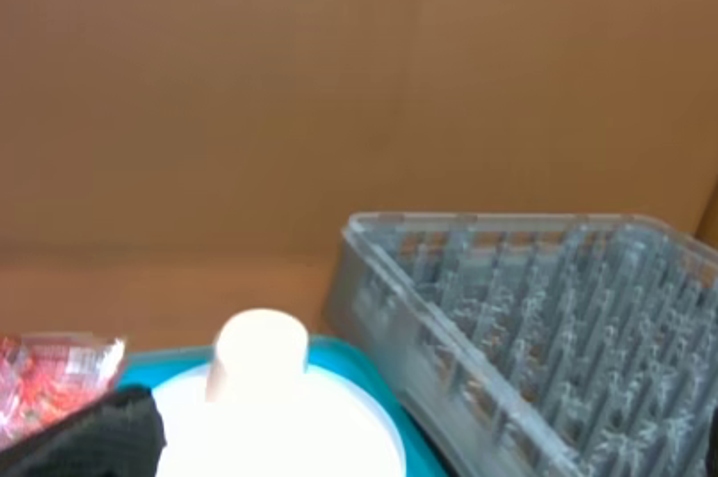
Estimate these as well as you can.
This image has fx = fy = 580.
What's the remaining forward stroke to the big red wrapper at x=0, y=385 (inches)? A rough figure will do.
8
Relative to the gripper, how far over to the left or right is the big red wrapper at x=0, y=385 (inches)? A rough figure will do.
11 to the left
